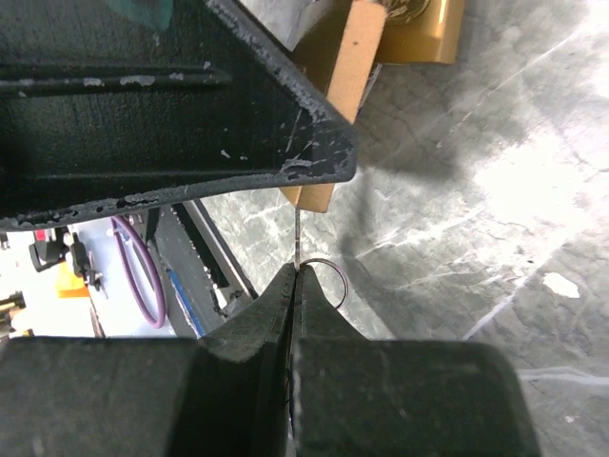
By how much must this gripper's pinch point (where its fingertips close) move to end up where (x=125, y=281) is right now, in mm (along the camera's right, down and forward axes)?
(-250, 57, 360)

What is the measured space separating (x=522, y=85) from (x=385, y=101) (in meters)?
0.044

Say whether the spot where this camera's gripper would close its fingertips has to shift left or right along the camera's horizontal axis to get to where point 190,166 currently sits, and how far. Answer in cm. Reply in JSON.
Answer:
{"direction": "left", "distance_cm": 2.1}

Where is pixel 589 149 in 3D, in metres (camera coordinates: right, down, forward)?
(0.065, -0.018, 0.086)

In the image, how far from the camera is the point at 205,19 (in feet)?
0.224

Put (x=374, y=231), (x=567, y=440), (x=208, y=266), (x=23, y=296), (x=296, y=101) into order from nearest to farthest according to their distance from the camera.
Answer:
1. (x=296, y=101)
2. (x=567, y=440)
3. (x=374, y=231)
4. (x=208, y=266)
5. (x=23, y=296)

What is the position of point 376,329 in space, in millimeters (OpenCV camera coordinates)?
(26, 42, 152)

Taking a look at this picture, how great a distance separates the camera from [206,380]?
1.49 inches

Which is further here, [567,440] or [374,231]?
[374,231]

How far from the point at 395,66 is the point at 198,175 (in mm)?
77

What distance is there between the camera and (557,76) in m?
0.088

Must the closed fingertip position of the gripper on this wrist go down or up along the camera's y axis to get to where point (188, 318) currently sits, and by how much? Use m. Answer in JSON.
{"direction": "down", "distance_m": 0.059}

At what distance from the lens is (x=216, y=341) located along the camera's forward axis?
0.072m

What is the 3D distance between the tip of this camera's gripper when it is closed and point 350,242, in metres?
0.025

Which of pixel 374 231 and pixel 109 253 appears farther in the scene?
pixel 109 253

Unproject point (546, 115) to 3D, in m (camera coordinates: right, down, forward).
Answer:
(0.058, -0.027, 0.091)

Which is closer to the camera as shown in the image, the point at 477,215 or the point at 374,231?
the point at 477,215

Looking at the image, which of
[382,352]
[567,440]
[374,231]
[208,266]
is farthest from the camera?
[208,266]

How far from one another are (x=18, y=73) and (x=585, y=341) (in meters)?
0.136

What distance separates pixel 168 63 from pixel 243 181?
0.027 meters

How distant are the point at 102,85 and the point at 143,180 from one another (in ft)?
0.066

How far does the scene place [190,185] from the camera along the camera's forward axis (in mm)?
80

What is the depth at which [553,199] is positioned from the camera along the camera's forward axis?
0.094 metres

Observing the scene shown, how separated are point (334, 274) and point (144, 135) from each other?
4.25 inches

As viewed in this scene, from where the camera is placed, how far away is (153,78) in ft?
0.225

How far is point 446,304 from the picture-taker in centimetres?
12.4

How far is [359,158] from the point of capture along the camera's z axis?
141 millimetres
